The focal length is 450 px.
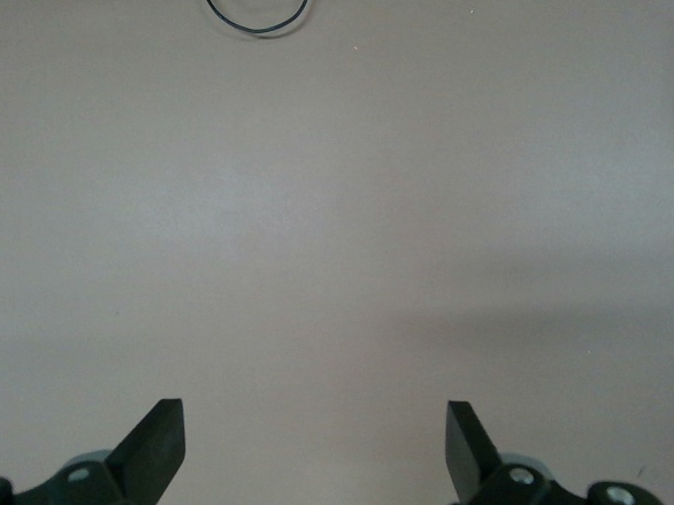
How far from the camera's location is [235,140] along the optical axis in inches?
23.87

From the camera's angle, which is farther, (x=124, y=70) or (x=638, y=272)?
(x=124, y=70)

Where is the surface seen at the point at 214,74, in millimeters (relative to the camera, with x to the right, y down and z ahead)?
(-165, -240, 604)

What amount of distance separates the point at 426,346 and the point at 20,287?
0.582m

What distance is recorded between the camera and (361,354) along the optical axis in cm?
60.7

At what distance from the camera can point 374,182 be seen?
59.4 centimetres

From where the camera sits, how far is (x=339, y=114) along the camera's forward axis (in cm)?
59.4

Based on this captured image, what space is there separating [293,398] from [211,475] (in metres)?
0.169

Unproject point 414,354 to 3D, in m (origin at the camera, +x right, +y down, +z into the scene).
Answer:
(0.106, 0.139, 0.602)

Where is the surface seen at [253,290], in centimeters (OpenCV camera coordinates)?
(-11.4, 5.2, 61.4)

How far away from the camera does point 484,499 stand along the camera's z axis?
0.097 m

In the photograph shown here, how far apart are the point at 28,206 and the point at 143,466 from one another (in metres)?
0.651

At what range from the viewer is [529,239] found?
583mm

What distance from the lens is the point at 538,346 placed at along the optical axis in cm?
58.9

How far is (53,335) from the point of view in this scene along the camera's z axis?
639 millimetres

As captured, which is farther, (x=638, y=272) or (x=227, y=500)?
(x=227, y=500)

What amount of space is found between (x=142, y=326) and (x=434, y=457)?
447mm

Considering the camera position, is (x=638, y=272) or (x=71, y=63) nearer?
(x=638, y=272)

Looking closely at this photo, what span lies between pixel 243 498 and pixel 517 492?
63.6cm

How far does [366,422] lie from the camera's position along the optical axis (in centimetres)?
61.2

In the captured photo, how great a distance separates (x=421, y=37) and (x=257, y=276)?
385 mm
